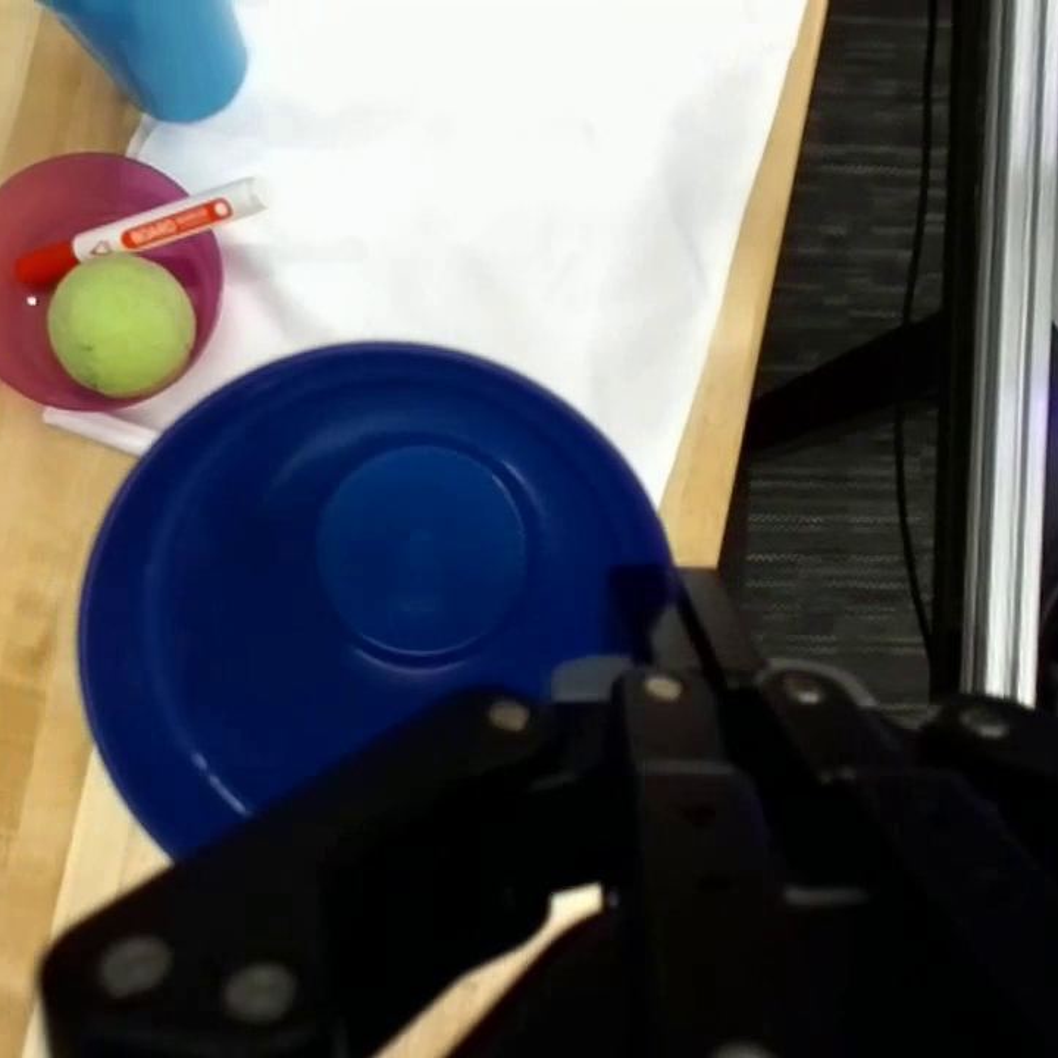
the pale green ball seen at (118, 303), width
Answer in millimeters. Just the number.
63

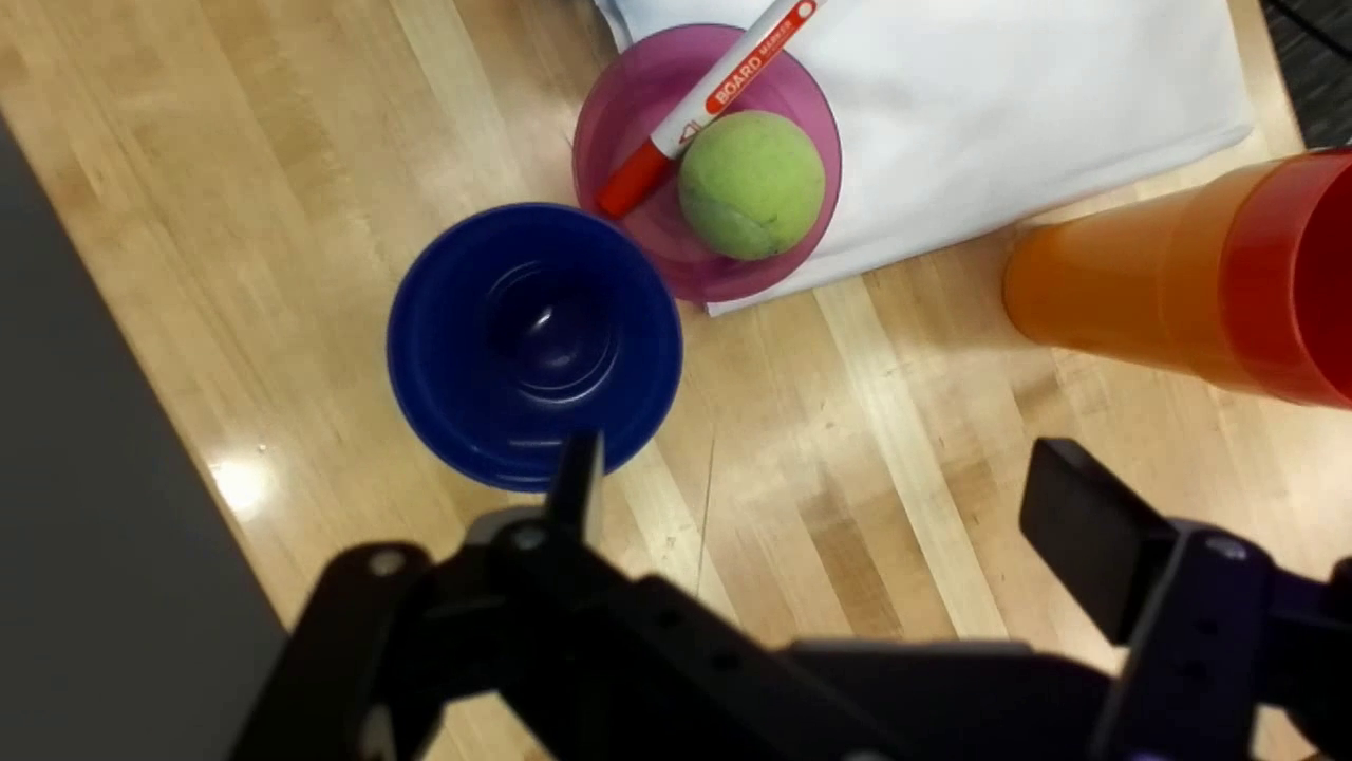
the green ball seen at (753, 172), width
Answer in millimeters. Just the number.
62

